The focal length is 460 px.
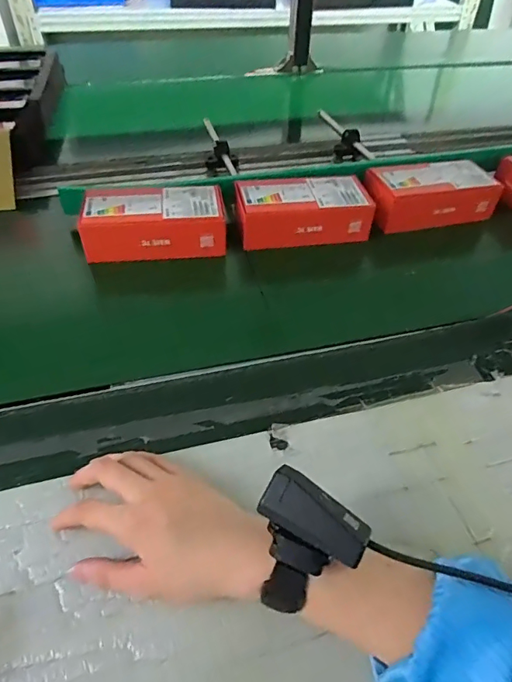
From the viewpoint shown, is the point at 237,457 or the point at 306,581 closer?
the point at 306,581

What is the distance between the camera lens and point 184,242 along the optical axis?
0.594m

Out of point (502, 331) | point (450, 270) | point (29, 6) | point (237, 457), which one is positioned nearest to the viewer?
point (237, 457)

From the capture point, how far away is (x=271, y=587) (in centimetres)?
29.7

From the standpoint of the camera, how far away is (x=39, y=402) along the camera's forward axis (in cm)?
44.3

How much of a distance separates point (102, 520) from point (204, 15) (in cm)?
205.2

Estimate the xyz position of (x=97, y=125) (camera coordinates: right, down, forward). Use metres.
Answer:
(-0.415, -0.564, 1.206)

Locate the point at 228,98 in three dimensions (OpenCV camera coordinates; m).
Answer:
(-0.071, -0.625, 1.188)

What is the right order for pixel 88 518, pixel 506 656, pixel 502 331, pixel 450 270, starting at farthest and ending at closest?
1. pixel 450 270
2. pixel 502 331
3. pixel 88 518
4. pixel 506 656

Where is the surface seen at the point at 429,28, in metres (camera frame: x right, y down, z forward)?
(0.814, -1.469, 2.162)

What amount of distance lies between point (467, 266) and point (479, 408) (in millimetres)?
320

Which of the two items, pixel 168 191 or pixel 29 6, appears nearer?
pixel 168 191

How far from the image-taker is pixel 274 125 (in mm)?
1217

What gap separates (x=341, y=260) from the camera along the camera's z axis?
70.6cm

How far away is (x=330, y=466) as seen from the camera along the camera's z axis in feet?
1.319

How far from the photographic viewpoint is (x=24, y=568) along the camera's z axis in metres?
0.347

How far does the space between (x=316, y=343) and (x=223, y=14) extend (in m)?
1.719

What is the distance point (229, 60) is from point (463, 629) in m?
2.190

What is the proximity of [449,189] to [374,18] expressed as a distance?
1805 mm

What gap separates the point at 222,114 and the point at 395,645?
4.046 ft

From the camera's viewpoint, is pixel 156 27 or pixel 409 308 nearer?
pixel 409 308

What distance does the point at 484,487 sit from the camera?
0.393 m

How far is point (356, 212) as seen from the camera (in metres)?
0.631
